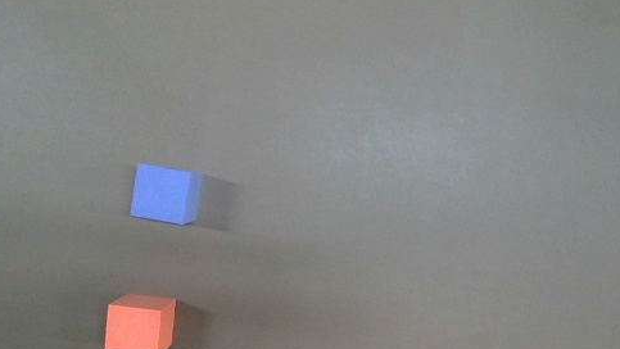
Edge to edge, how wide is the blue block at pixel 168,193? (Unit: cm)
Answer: 7.2
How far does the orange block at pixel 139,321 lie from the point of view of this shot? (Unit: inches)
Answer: 22.6
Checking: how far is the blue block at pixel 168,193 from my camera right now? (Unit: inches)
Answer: 22.0
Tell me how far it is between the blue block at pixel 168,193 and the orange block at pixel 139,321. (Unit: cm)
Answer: 15.4
